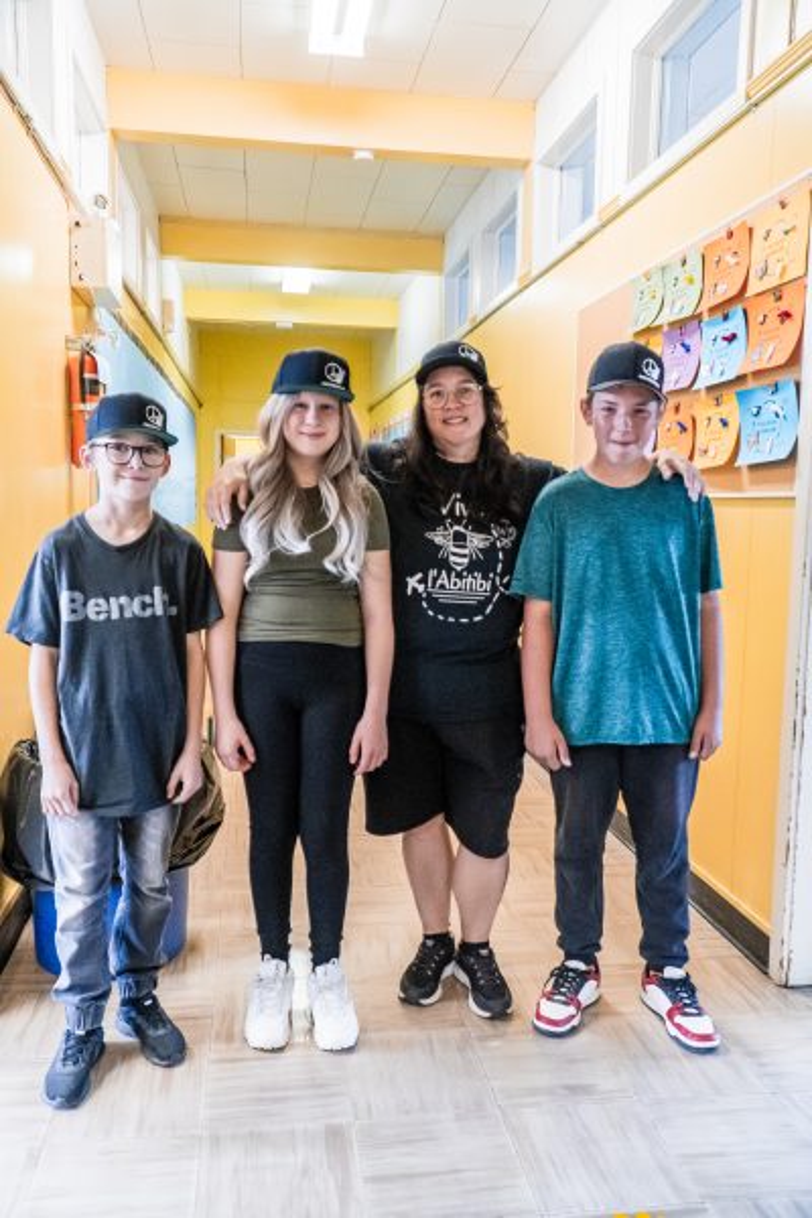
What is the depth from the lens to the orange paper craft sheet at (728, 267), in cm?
228.5
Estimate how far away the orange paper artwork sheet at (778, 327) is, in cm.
208.0
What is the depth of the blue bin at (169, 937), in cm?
203.1
